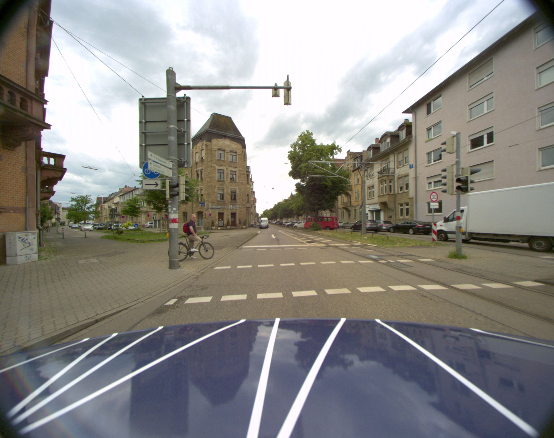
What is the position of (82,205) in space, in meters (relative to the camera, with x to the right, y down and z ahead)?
(-55.38, -4.38, 55.15)

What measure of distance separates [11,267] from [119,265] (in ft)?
9.58

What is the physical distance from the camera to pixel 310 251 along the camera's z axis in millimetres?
10505

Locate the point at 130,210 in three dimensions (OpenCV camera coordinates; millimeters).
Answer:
(-24774, -1715, 32681)

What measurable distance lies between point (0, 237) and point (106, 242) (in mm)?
9971

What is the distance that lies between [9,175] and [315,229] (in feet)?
74.4

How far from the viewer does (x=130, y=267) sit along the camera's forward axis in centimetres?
689

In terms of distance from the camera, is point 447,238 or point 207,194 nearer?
point 447,238

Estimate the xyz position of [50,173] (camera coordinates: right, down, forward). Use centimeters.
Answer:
(-1364, -285, 1164)

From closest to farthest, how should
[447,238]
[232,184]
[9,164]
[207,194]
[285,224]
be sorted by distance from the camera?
1. [9,164]
2. [447,238]
3. [207,194]
4. [232,184]
5. [285,224]

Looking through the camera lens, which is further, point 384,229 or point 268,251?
point 384,229

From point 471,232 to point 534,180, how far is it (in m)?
8.66

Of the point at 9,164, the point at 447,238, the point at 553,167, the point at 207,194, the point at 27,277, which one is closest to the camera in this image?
the point at 27,277

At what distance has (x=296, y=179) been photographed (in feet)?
82.9

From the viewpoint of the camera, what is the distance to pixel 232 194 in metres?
35.8

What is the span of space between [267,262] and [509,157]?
2128 cm

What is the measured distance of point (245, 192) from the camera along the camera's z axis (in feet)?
119

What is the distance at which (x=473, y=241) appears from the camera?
10986mm

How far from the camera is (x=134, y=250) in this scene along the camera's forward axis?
10076mm

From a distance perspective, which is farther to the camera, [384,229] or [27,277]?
[384,229]

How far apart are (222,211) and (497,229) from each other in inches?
1264

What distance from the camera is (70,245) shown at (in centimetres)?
1291

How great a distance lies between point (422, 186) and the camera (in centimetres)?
2345
